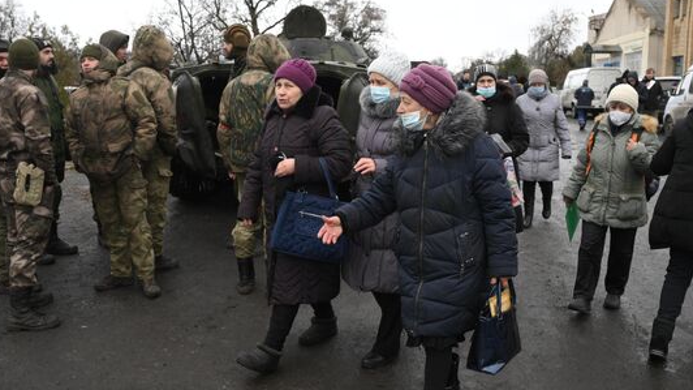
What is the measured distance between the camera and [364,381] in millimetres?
3511

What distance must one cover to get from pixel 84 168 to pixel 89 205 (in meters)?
3.67

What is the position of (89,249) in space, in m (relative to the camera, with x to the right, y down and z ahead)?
(-2.45, 0.52, 6.15)

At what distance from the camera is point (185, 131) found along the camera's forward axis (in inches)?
246

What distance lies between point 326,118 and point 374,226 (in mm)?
712

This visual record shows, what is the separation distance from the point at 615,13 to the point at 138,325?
48.5 meters

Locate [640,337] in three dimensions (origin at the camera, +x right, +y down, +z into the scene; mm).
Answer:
(1881, 909, 4030)

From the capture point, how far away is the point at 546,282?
511cm

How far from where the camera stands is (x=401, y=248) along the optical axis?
288cm

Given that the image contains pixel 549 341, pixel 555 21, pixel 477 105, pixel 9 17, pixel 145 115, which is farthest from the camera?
pixel 555 21

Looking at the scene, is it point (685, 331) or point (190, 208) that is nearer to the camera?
point (685, 331)

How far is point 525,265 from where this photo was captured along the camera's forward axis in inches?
219

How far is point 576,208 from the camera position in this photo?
4.53 meters

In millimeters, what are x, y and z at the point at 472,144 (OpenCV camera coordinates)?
(548, -222, 2746)

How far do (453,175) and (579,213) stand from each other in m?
2.10

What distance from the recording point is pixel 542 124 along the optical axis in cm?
673

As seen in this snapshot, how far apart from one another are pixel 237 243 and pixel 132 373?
4.76 ft

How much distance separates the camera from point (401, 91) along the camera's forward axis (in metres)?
2.87

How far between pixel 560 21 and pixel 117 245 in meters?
61.0

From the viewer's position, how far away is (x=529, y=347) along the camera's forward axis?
391 centimetres

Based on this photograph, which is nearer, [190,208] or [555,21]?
[190,208]

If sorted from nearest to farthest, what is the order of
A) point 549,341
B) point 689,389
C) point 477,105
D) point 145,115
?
point 477,105 → point 689,389 → point 549,341 → point 145,115

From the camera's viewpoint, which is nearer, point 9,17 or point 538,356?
point 538,356
